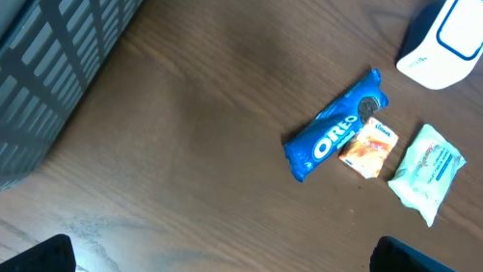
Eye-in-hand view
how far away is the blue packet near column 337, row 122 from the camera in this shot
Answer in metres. approximately 0.412 m
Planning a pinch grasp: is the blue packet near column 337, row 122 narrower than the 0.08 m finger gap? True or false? true
